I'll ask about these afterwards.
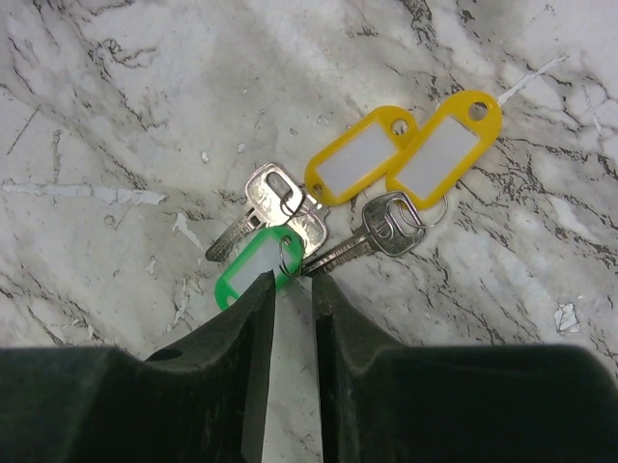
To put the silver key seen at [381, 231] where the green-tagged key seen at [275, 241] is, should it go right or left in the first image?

left

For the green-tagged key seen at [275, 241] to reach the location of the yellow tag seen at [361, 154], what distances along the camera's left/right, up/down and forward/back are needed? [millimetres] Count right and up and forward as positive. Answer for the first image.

[34, 34, -12]

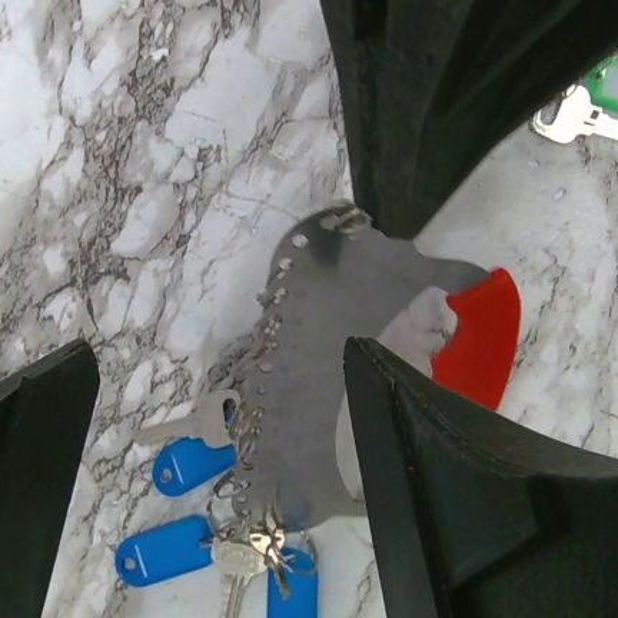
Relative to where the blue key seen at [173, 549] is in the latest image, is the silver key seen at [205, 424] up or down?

up

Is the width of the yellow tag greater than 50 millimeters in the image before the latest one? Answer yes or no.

no

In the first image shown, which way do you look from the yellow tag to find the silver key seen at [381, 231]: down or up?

down

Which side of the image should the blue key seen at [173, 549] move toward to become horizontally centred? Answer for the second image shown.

right

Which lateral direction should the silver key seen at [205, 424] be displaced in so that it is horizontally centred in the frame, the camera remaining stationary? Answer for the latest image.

right

